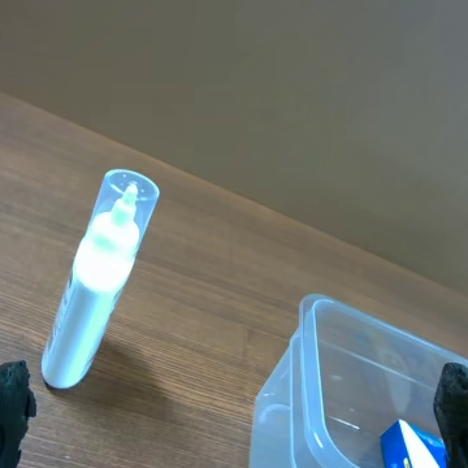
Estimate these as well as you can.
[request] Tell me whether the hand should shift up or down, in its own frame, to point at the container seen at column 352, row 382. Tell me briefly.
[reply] It's down.
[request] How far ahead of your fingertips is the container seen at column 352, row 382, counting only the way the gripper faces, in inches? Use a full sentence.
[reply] The forward offset of the container seen at column 352, row 382 from the gripper's fingertips along the approach axis is 6.4 inches.
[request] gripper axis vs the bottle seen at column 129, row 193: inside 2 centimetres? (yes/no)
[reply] no
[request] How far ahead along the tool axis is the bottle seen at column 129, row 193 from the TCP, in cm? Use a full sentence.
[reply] Along the tool axis, the bottle seen at column 129, row 193 sits beyond the tool tip by 13.8 centimetres.
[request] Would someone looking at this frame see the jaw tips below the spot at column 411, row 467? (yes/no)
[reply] No.
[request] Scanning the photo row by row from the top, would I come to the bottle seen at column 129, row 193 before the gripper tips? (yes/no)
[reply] Yes.
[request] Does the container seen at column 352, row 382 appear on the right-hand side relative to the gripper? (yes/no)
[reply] yes
